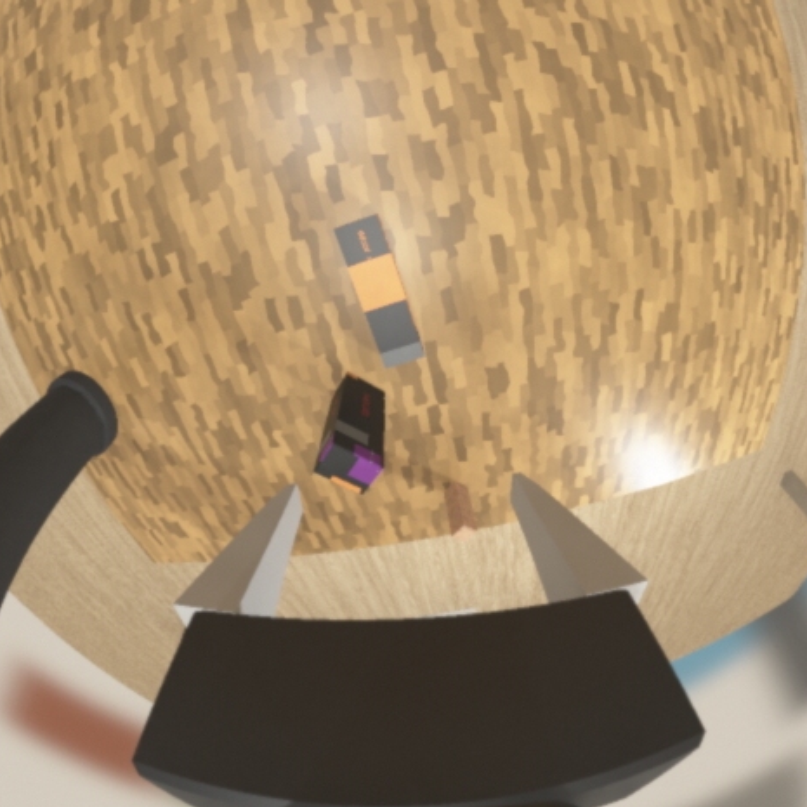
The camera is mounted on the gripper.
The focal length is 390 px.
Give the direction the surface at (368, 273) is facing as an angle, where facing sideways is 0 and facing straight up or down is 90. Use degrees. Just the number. 90
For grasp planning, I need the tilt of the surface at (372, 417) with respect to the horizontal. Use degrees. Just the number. 90
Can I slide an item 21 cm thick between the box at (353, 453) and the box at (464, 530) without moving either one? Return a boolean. false
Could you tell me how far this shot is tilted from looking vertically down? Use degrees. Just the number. 30
